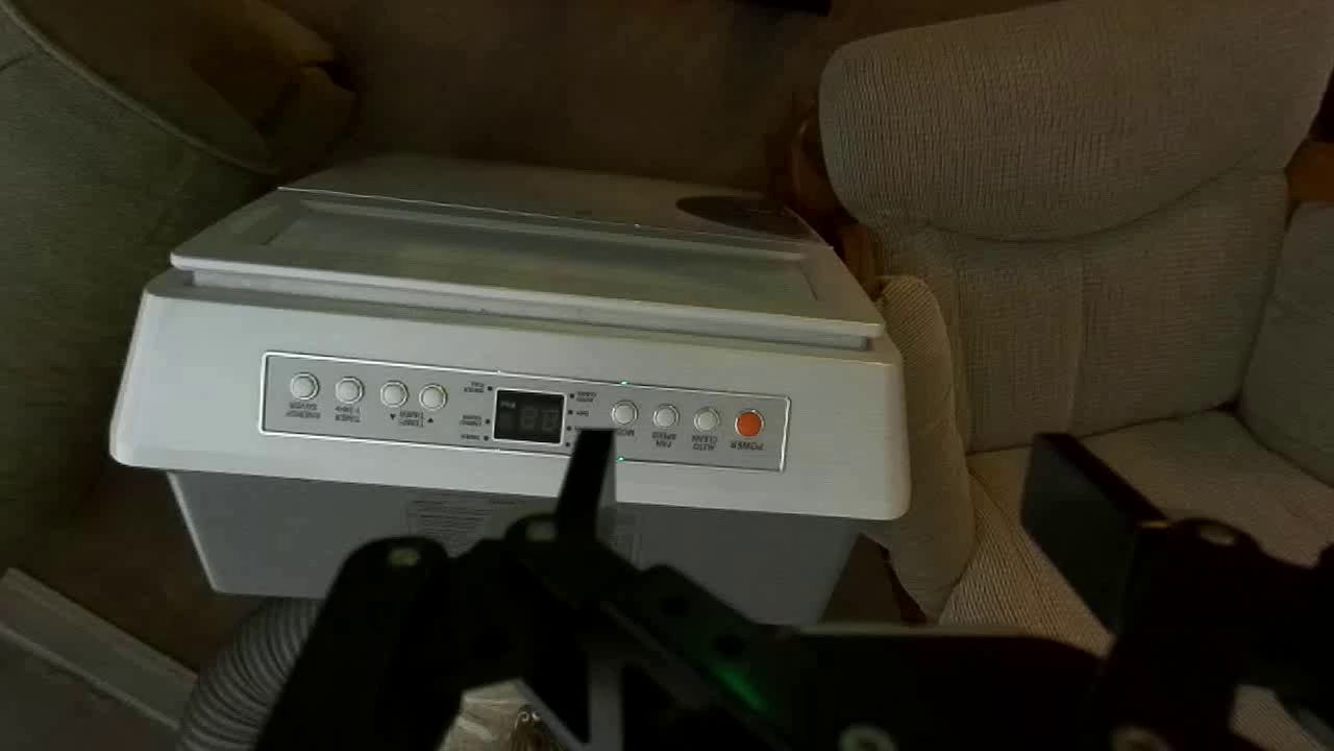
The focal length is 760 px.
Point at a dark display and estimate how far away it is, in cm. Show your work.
Pixel: (529, 417)
Endpoints: (495, 414), (563, 420)
Span in the image = sqrt((563 - 495)^2 + (420 - 414)^2) = 68 px
True span: about 4.1 cm
Depth = focal length * true span / span in the image = 760 * 4.1 / 68 = 45.8 cm
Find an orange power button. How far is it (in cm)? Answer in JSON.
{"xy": [748, 424], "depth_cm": 47.4}
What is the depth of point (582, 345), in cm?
46.0
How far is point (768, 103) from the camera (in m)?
1.174
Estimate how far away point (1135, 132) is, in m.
0.753
